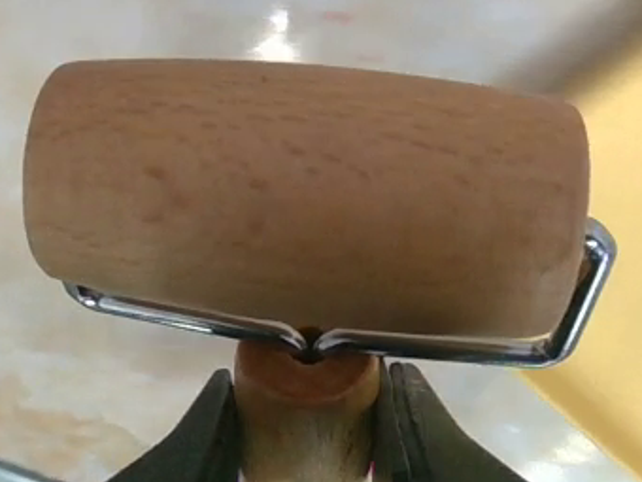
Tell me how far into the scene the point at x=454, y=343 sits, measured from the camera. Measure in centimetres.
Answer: 9.2 centimetres.
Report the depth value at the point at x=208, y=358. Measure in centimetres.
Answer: 25.9 centimetres.
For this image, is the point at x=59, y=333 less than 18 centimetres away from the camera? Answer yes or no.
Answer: No.
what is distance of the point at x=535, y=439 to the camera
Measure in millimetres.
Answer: 276 millimetres.
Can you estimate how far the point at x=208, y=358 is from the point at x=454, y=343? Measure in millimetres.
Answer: 177 millimetres.
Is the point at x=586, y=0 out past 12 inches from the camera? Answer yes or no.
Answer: No.
